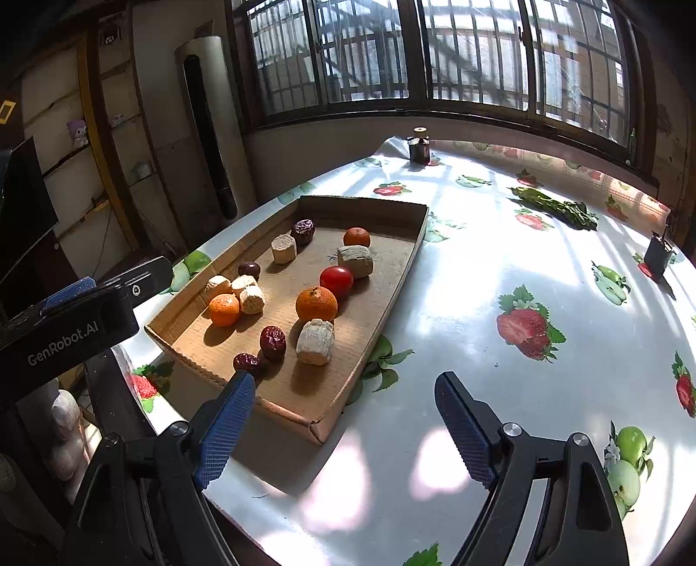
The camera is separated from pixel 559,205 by 13 inches.
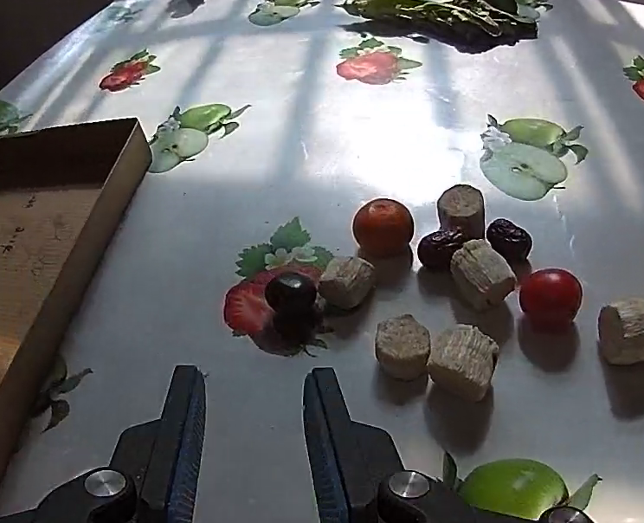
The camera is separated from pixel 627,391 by 8 inches.
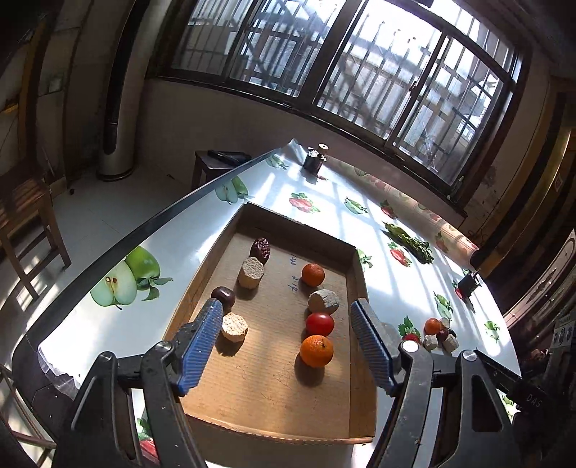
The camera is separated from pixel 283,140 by 49 inches.
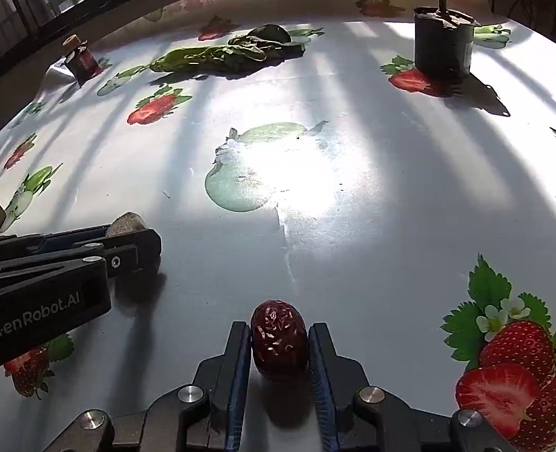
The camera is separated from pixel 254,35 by 13 inches.
